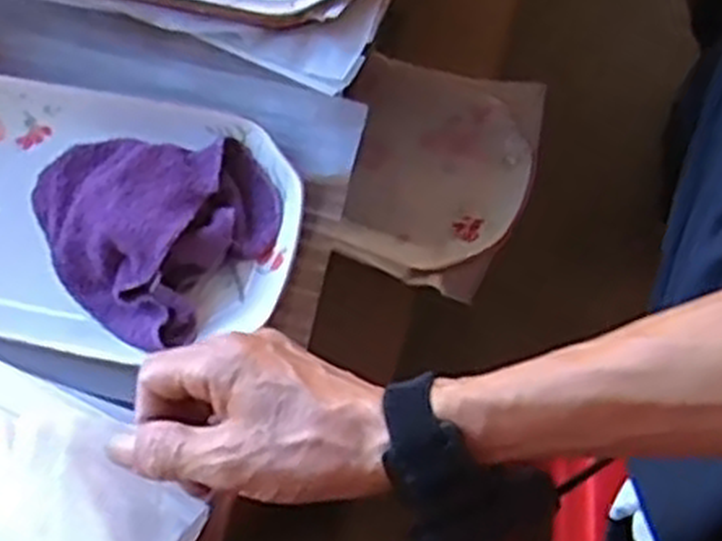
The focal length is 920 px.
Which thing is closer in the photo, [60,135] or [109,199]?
[109,199]

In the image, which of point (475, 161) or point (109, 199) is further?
point (475, 161)

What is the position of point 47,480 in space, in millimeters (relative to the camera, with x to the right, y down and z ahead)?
(-139, 93, 437)

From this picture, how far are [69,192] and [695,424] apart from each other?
0.427m

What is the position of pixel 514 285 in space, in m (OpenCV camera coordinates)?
(0.179, 0.017, 1.067)

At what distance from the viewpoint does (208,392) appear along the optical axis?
42.8 centimetres

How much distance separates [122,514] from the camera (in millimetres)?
451

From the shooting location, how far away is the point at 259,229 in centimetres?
62.2

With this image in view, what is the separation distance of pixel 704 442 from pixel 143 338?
36.0 cm

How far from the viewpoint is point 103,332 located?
61.4 cm

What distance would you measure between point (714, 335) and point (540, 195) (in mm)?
746

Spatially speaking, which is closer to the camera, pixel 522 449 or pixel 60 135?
pixel 522 449

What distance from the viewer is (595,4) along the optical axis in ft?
4.068

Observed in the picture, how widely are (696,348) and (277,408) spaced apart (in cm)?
17.8

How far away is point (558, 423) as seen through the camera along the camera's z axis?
1.239 ft

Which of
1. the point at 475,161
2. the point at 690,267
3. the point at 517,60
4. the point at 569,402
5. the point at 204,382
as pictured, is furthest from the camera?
the point at 517,60

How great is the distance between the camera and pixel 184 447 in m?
0.419

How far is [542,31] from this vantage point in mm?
1250

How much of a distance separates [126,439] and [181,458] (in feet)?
0.140

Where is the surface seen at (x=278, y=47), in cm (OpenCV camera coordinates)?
(-5.4, -14.7, 60.3)

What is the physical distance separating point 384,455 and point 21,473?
163mm

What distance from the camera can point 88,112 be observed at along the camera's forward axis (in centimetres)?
65.4

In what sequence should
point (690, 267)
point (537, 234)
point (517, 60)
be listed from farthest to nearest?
point (517, 60), point (537, 234), point (690, 267)
